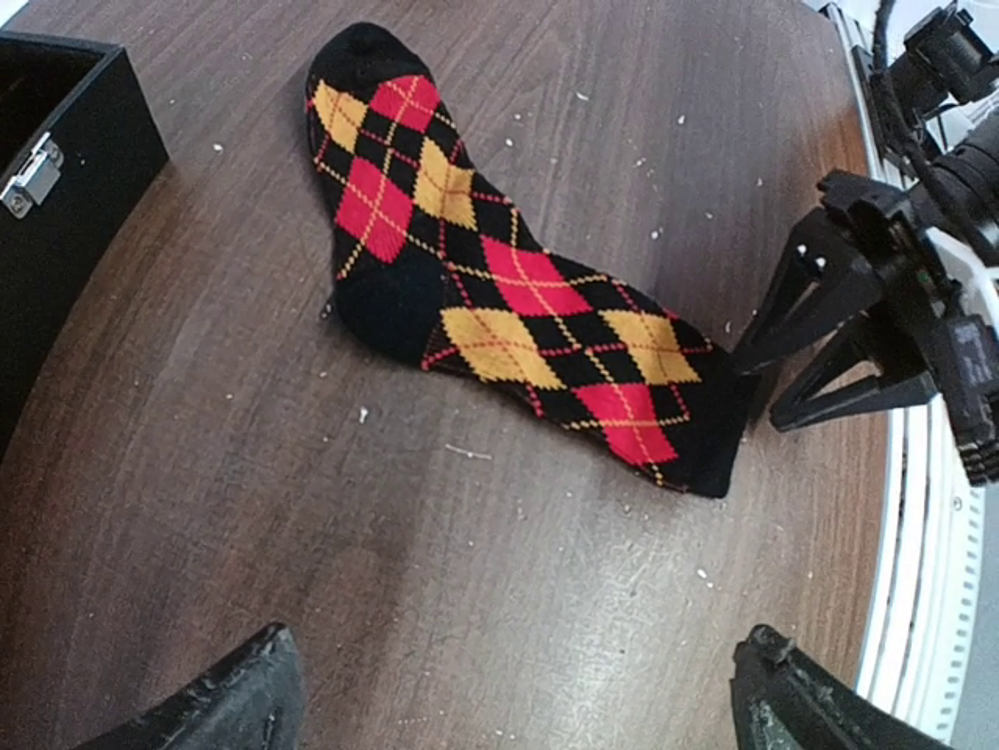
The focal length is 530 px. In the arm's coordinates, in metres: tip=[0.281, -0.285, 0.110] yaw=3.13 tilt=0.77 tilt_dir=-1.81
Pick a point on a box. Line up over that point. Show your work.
Box: pixel (81, 144)
Going straight down, the gripper lands at: (461, 611)
Offset right in the image ≈ -0.169 m
Offset up in the image ≈ 0.157 m
Image right, in the arm's axes = (cos(yaw), sin(yaw)) = (cos(3.13), sin(3.13)) = (-1.000, 0.012)
Image up, in the arm's axes = (-sin(yaw), cos(yaw)) = (-0.012, -1.000)
Move = offset right · image right + offset up · image up = -0.169 · (-1.000, 0.012) + 0.157 · (-0.012, -1.000) = (0.167, -0.159) m
New position = tip + move = (0.281, -0.285) + (0.167, -0.159) = (0.448, -0.444) m
Length of the move = √(0.167² + (-0.159)²) = 0.231 m
Already lined up (within 0.02 m)? 0.231 ≥ 0.02, so no
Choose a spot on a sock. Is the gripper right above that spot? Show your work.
Sock: pixel (445, 285)
Going straight down, the gripper lands at: (461, 611)
Offset right in the image ≈ -0.013 m
Offset up in the image ≈ 0.131 m
Image right, in the arm's axes = (cos(yaw), sin(yaw)) = (cos(3.13), sin(3.13)) = (-1.000, 0.012)
Image up, in the arm's axes = (-sin(yaw), cos(yaw)) = (-0.012, -1.000)
Move = offset right · image right + offset up · image up = -0.013 · (-1.000, 0.012) + 0.131 · (-0.012, -1.000) = (0.011, -0.131) m
New position = tip + move = (0.281, -0.285) + (0.011, -0.131) = (0.292, -0.416) m
Length of the move = √(0.011² + (-0.131)²) = 0.131 m
Lined up (within 0.02 m)? 0.131 ≥ 0.02, so no
